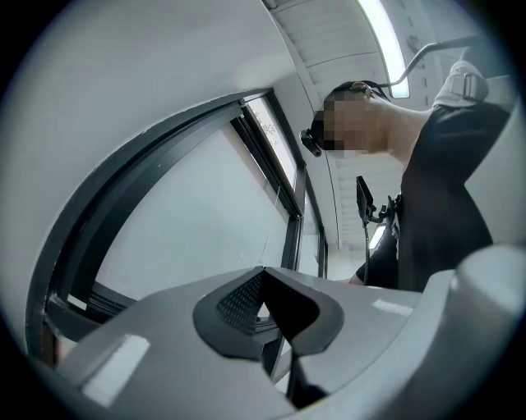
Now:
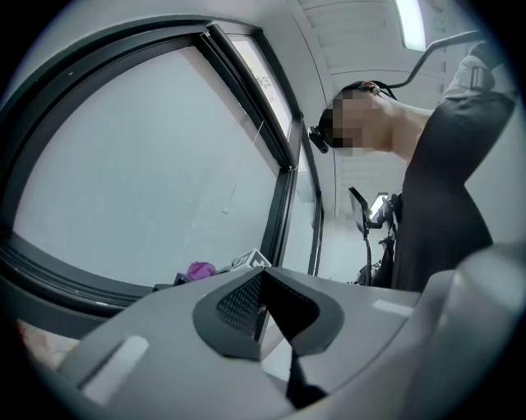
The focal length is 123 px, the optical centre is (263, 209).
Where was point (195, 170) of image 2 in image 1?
[238, 231]
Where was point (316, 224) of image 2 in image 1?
[321, 258]
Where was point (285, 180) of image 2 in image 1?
[294, 226]
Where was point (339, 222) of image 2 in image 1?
[342, 254]
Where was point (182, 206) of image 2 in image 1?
[231, 257]
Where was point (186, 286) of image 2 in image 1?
on the gripper
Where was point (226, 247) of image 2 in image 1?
hidden
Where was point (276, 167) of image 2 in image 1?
[286, 216]
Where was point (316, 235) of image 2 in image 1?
[321, 269]
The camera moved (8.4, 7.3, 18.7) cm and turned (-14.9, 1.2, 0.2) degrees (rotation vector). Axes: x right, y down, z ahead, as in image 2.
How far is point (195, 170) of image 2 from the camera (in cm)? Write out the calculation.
Same point in image 1: (238, 231)
Lens distortion: too large to triangulate
Estimated depth ≈ 32.6 cm
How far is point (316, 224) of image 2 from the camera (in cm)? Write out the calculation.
Same point in image 1: (321, 258)
Lens distortion: too large to triangulate
Estimated depth ≈ 240.8 cm
